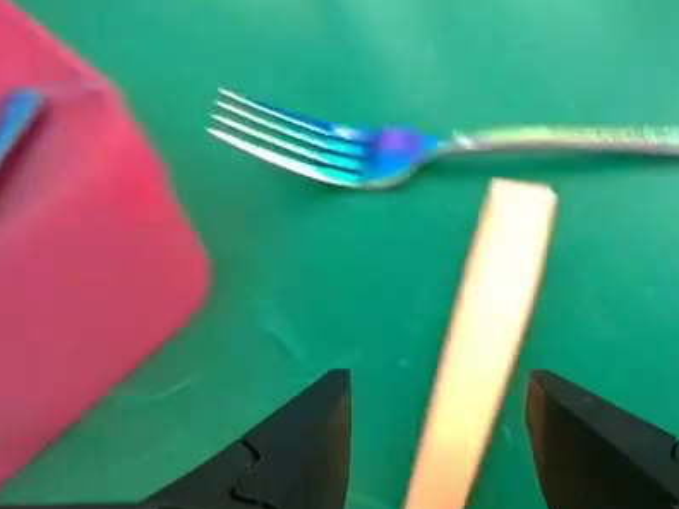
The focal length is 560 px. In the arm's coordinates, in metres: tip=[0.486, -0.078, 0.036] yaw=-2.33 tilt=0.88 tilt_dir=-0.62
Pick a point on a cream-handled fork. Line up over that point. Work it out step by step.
Cream-handled fork: pixel (467, 371)
Where the gripper would land: (451, 437)
Error right in the picture: about 0.005 m
Error up in the picture: about 0.017 m
Picture right, in the arm's axes = (cos(yaw), sin(yaw)) = (cos(-2.33), sin(-2.33)) = (-0.688, -0.725)
Picture up, in the arm's axes = (-sin(yaw), cos(yaw)) = (0.725, -0.688)
Move = error right * picture right + error up * picture up = 0.005 * (-0.688, -0.725) + 0.017 * (0.725, -0.688) = (0.009, -0.015) m
Target = tip + move = (0.486, -0.078) + (0.009, -0.015) = (0.495, -0.093) m
Length of the move = sqrt(0.009^2 + (-0.015)^2) = 0.017 m
Lined up already (within 0.02 m)? 0.017 < 0.02, so yes
